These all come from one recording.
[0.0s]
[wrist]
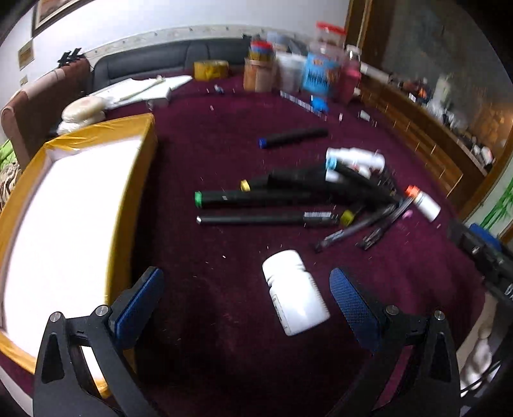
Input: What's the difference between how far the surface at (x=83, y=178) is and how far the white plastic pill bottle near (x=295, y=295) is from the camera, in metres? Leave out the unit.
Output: 0.077
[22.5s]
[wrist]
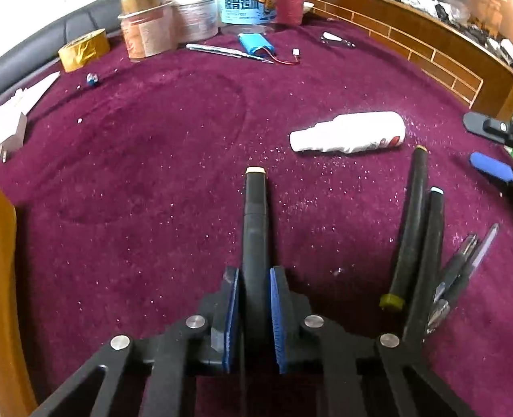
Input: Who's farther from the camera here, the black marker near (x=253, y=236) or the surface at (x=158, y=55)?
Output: surface at (x=158, y=55)
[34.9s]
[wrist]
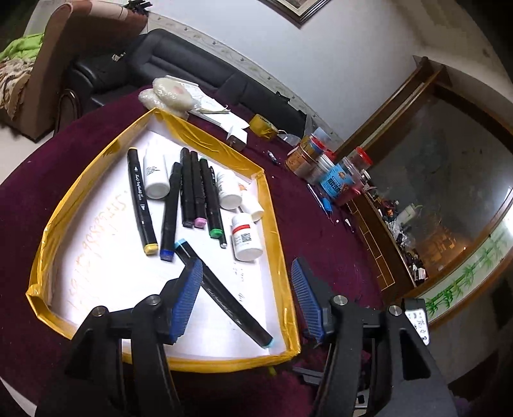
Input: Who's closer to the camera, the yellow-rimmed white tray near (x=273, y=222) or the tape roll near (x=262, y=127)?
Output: yellow-rimmed white tray
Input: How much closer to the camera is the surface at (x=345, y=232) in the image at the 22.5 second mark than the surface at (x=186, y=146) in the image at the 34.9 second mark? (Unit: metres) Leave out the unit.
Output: 0.164
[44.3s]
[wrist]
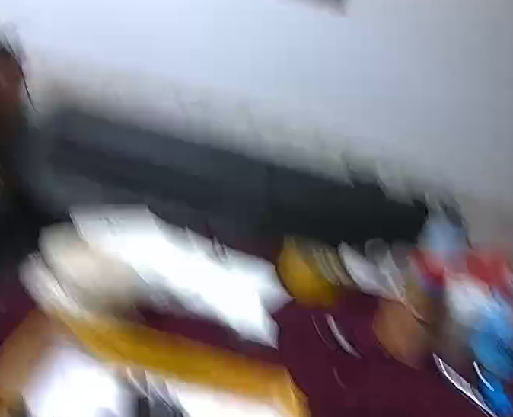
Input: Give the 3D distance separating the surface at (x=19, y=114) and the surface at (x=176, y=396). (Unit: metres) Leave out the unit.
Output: 1.710
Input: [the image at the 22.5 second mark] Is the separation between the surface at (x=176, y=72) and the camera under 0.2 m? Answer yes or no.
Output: No
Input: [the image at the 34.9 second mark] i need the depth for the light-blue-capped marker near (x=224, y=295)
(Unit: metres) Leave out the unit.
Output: 0.179
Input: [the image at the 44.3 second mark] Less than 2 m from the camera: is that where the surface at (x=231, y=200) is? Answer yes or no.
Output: Yes
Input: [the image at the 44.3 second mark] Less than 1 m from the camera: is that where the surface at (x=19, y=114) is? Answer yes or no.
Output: No
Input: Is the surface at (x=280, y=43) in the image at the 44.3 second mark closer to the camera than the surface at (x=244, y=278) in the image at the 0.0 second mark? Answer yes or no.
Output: No
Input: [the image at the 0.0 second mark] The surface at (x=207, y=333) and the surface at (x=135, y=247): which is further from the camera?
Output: surface at (x=135, y=247)
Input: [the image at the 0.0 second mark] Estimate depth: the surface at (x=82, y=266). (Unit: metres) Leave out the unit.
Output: 0.135
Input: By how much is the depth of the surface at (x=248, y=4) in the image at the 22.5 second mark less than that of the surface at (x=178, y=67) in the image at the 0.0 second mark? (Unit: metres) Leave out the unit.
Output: 0.808
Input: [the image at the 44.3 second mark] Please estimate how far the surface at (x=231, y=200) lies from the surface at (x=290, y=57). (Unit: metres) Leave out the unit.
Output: 0.652
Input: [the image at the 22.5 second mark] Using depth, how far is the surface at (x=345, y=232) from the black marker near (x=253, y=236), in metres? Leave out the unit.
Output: 0.059
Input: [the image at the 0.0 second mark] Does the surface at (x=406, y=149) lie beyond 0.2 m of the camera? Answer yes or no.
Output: Yes
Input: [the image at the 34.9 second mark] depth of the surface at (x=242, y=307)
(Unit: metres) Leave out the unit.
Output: 0.181
